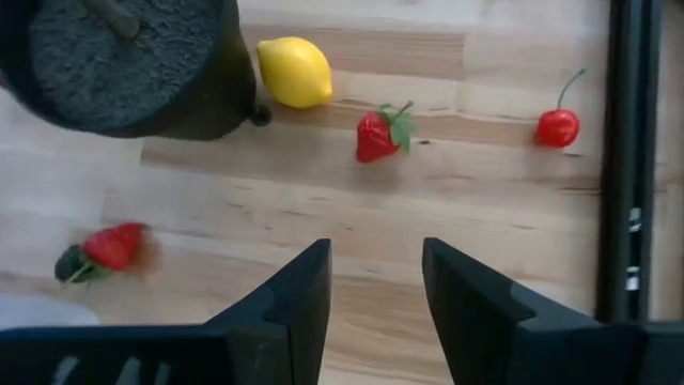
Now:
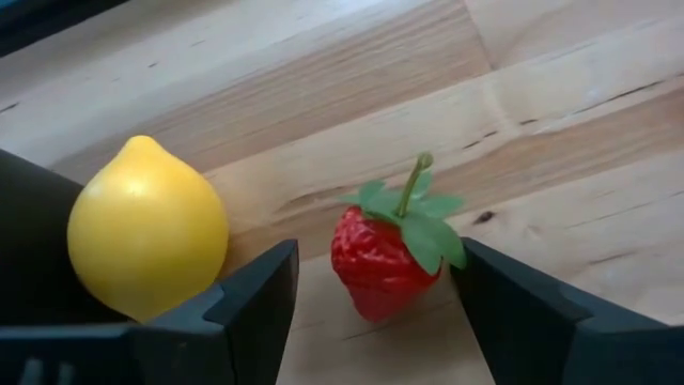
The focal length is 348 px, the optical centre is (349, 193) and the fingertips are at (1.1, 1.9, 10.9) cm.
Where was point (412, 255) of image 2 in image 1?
[390, 137]
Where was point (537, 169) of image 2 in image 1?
[454, 131]
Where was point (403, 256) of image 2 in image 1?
[387, 136]
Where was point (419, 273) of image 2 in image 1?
[391, 145]
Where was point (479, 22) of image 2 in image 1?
[464, 55]
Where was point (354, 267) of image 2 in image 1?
[366, 133]
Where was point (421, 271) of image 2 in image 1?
[392, 144]
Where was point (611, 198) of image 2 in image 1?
[477, 155]
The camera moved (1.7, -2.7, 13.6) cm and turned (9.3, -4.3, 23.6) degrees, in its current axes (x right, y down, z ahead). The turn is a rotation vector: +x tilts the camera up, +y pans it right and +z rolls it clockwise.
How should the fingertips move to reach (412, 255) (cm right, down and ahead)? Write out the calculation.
Match in image 1: (390, 137)
Lens distortion: small
Corrected for the turn = (390, 137) rotated by (-9.3, 4.3, -23.6) degrees = (401, 175)
Disparity in y = 175 − 255 = -80 px
Pixels from centre = 175 − 193 = -18 px
Depth = (focal length × move down − pixels from centre × move ahead) ÷ disparity = (348 × (-2.7) − (-18) × 13.6) ÷ (-80) = (-939.6 − (-244.8)) ÷ (-80) = -694.8 ÷ (-80) = 8.7 cm
Right of the camera = (x − centre x) × depth ÷ focal length = (412 − 349) × 8.7 ÷ 348 = 1.6 cm
Down from the camera = (y − centre y) × depth ÷ focal length = (255 − 193) × 8.7 ÷ 348 = 1.6 cm
Offset = (right, down, depth) − fingertips = (1.6, 1.6, 8.7) − (1.1, 1.9, 10.9) = (0.5, -0.3, -2.2) cm
Between the fingers? maybe
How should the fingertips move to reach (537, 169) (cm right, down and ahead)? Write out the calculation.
Match in image 1: (454, 131)
Lens distortion: small
Corrected for the turn = (454, 131) rotated by (-9.3, 4.3, -23.6) degrees = (457, 144)
Disparity in x = 457 − 537 = -80 px
Pixels from centre = 457 − 349 = 108 px
Depth = (focal length × move right − pixels from centre × move ahead) ÷ disparity = (348 × 1.7 − 108 × 13.6) ÷ (-80) = (591.6 − 1468.8) ÷ (-80) = -877.2 ÷ (-80) = 11.0 cm
Right of the camera = (x − centre x) × depth ÷ focal length = (537 − 349) × 11.0 ÷ 348 = 5.9 cm
Down from the camera = (y − centre y) × depth ÷ focal length = (169 − 193) × 11.0 ÷ 348 = -0.8 cm
Offset = (right, down, depth) − fingertips = (5.9, -0.8, 11.0) − (1.1, 1.9, 10.9) = (4.8, -2.7, 0.1) cm
Between the fingers? no
